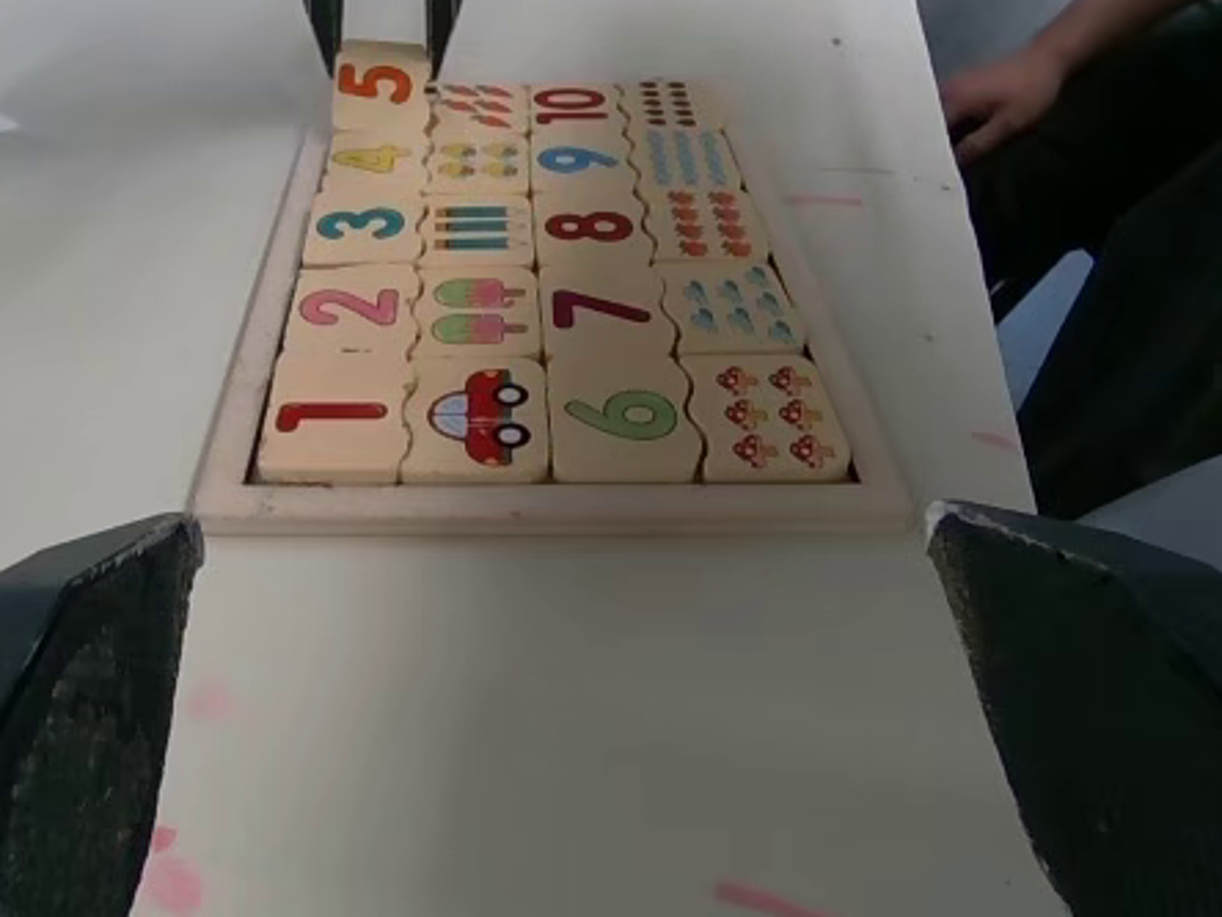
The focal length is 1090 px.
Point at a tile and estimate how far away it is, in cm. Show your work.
Location: (480, 419)
Opposite edges: (408, 421), (546, 421)
Apparent size = 546 − 408 = 138 px
True size ≈ 2.7 cm
Distance from the camera = focal length × true size ÷ apparent size = 1090 × 2.7 ÷ 138 = 21.3 cm
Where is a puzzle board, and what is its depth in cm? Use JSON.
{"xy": [540, 315], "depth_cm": 24.1}
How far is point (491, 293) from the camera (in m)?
0.25
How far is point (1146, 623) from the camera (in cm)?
7.2
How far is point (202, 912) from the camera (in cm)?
14.3
